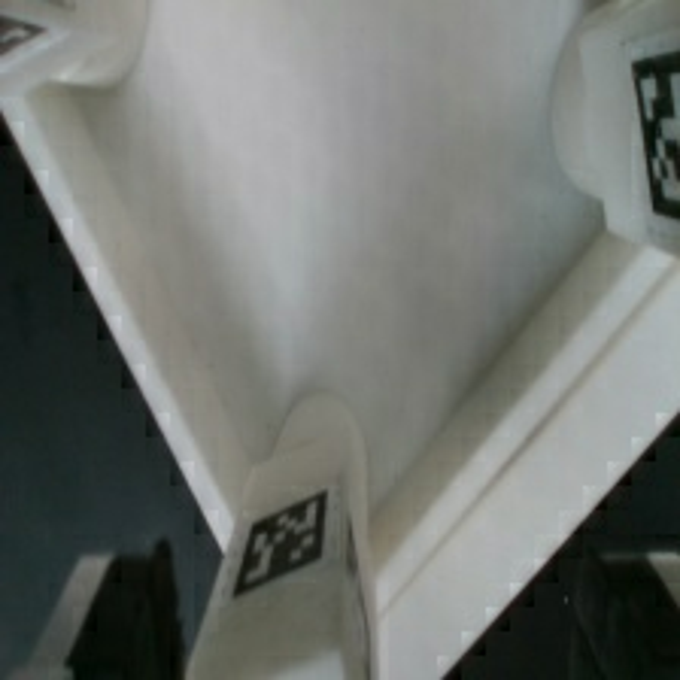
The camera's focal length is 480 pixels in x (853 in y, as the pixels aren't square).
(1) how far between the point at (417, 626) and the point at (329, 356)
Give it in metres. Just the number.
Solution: 0.056
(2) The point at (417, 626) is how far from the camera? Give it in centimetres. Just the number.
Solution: 14.9
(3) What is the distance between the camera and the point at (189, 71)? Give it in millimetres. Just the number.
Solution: 153
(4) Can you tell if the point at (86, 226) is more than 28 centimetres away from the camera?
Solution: no
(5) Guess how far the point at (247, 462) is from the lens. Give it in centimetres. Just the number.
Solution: 16.5
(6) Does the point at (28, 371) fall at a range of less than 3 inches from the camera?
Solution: no
